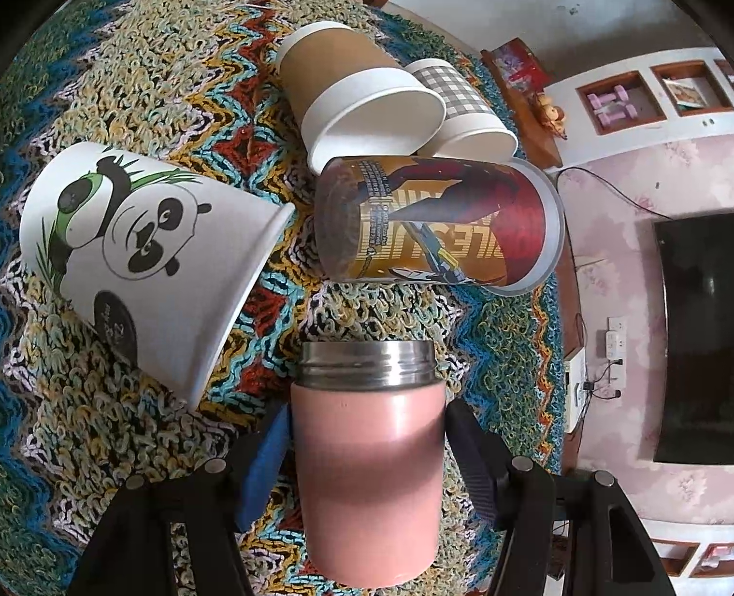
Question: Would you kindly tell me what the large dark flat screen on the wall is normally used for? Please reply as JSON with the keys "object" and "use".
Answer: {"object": "flat screen", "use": "watching programmes and videos"}

Question: How far back from the lens is the pink cup seen at (x=366, y=465) in centimeters? Roughly is fine.
Answer: 8

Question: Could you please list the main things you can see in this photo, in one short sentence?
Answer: I can see several cups, a pink container with a metal rim, a colourful knitted cloth, a gripper, a dark screen and some wall shelves.

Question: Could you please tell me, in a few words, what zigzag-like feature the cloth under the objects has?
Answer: Wavy, multicoloured knitted stripes

Question: Camera-to-panda cup seen at (x=148, y=258) range in centimeters? Roughly is fine.
Answer: 5

Question: Find the distance between the brown-sleeved cup seen at (x=356, y=93) and the camera. Use centimeters. Roughly is fine.
Answer: 10

Question: Estimate the camera's range to the checked cup seen at (x=462, y=113). Use centimeters. Roughly is fine.
Answer: 15

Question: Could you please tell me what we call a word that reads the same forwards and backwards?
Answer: A palindrome

